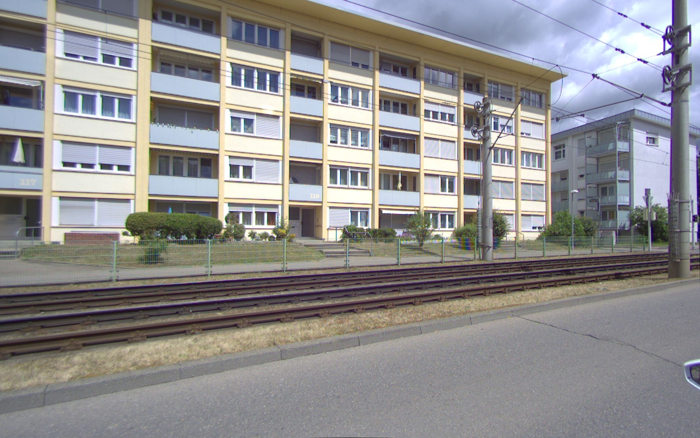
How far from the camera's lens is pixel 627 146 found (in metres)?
39.8

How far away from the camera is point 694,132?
4262cm

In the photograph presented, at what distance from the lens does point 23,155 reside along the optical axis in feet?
58.4

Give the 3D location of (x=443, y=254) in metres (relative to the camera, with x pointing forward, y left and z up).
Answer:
(18.70, -4.75, -1.62)

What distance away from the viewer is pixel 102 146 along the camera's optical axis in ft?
59.9

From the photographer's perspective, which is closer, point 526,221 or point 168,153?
point 168,153

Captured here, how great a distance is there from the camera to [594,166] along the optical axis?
43418mm

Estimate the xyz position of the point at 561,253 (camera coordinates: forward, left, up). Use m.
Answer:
(20.84, -12.10, -1.79)

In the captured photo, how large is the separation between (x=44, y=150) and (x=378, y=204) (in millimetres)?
18194

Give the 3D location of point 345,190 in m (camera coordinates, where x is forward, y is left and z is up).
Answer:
(23.85, 0.47, 2.00)

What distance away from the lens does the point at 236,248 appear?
53.5 feet

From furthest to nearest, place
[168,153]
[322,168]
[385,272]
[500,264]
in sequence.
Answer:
[322,168] → [168,153] → [500,264] → [385,272]

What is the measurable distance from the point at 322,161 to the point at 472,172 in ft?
41.5

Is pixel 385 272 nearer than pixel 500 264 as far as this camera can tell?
Yes

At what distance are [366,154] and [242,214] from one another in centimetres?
906

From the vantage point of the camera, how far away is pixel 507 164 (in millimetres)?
30292

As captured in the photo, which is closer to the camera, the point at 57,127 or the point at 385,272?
the point at 385,272

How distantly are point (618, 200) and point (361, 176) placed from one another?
3223 centimetres

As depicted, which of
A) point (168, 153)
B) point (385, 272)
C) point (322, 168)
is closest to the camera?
point (385, 272)

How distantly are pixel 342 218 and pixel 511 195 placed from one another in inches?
618

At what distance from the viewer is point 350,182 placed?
24265 mm

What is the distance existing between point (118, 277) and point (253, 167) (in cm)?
1224

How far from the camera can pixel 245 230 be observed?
21.1 meters
